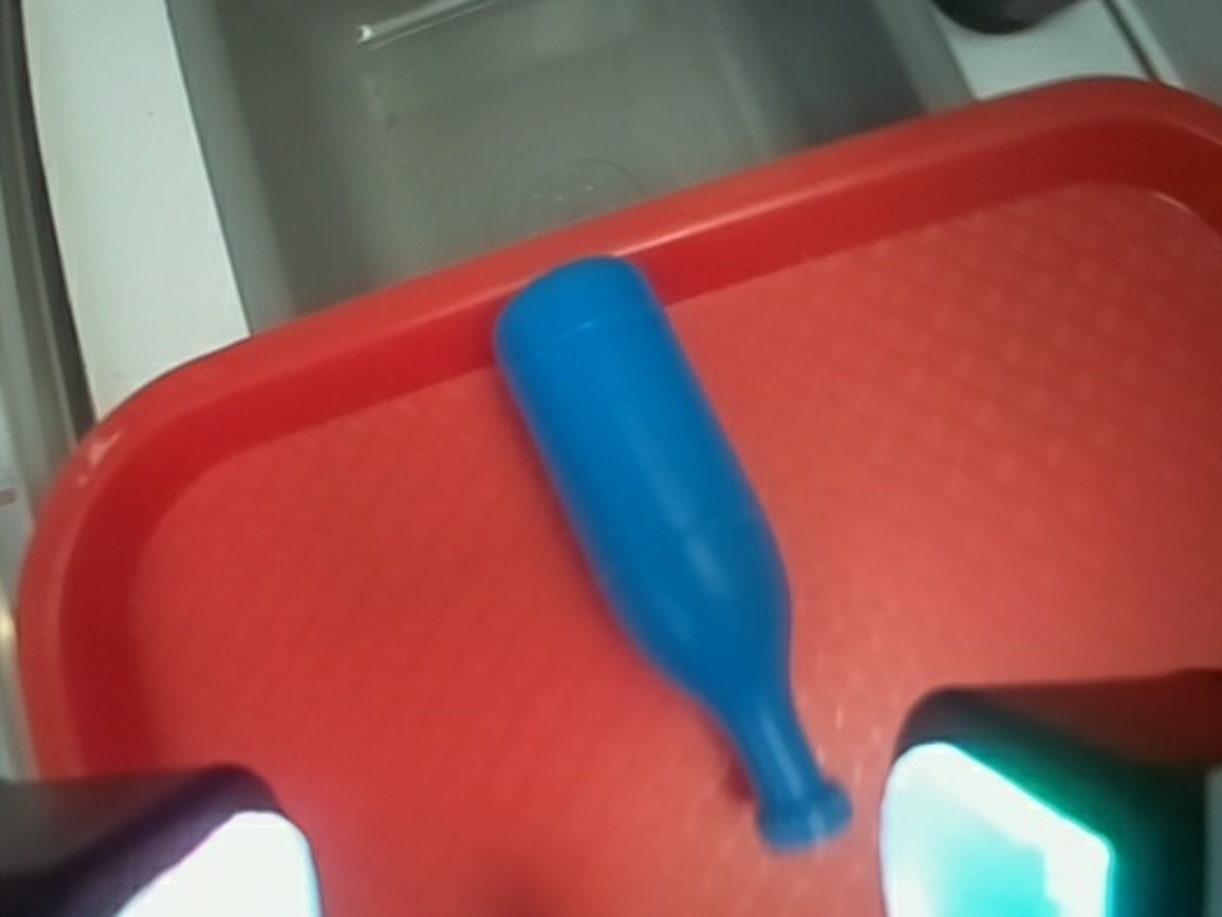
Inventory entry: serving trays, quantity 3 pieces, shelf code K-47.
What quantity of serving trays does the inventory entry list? The entry lists 3 pieces.
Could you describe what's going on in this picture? A blue bottle-shaped object lies on its side on a red tray with rounded corners and a raised rim. Behind the tray is a grey, basin-like recess with a pale surface beside it. Two dark gripper fingers with bright, glowing-looking tips reach in from the bottom corners.
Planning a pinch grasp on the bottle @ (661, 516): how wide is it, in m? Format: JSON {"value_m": 0.032}
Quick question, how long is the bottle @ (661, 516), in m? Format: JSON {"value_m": 0.113}
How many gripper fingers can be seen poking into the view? Two gripper fingers.
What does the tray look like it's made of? It looks like it's made of moulded plastic.
